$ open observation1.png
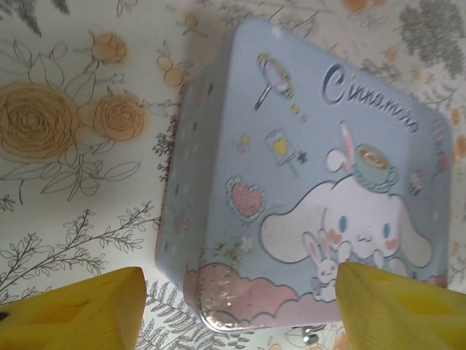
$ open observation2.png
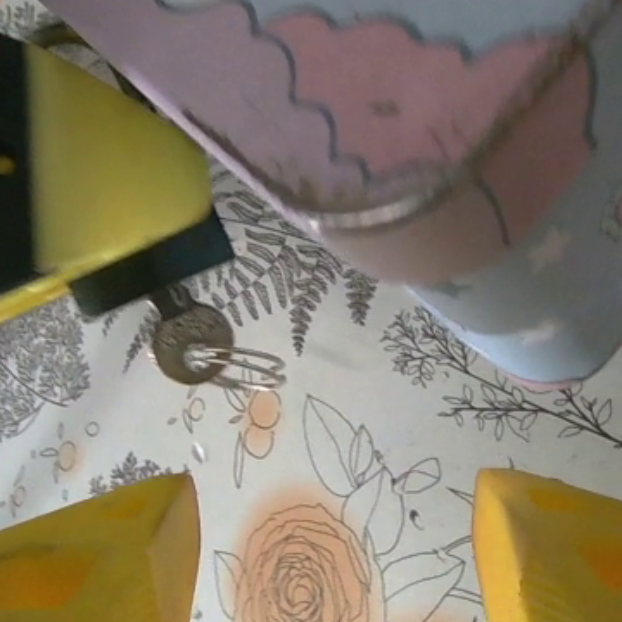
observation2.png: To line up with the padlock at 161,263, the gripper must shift left.
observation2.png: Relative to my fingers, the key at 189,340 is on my left.
